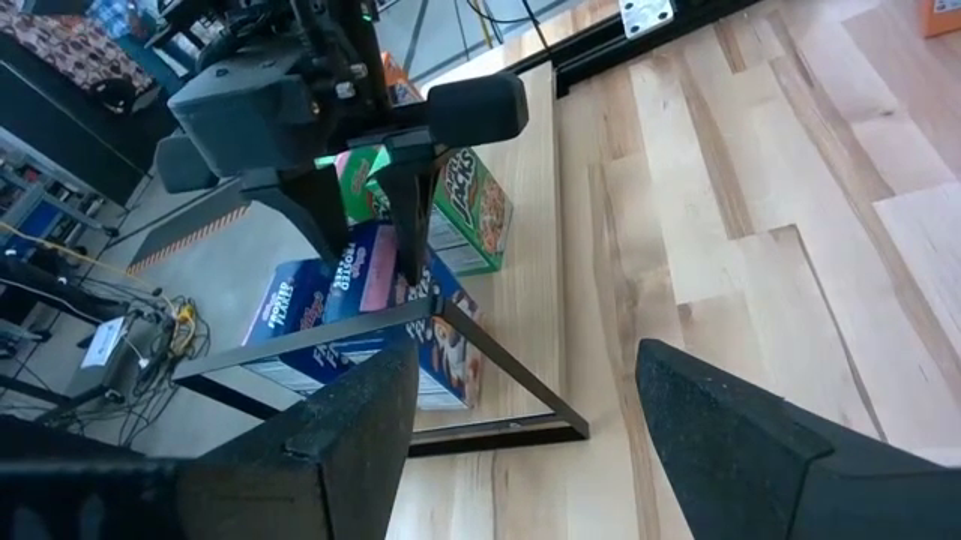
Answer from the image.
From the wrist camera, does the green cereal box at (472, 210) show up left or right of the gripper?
Left.
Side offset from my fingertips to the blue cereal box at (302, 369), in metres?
Left by 0.120 m.
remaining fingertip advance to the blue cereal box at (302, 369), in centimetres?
15.6 cm.
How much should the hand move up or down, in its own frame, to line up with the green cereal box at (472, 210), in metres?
Down by 0.026 m.
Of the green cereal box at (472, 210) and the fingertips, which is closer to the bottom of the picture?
The fingertips.
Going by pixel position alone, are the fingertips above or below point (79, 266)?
Below.
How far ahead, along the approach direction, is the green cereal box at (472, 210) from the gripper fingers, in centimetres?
26.9 cm.
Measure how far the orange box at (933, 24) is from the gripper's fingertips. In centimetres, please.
44.9 cm.
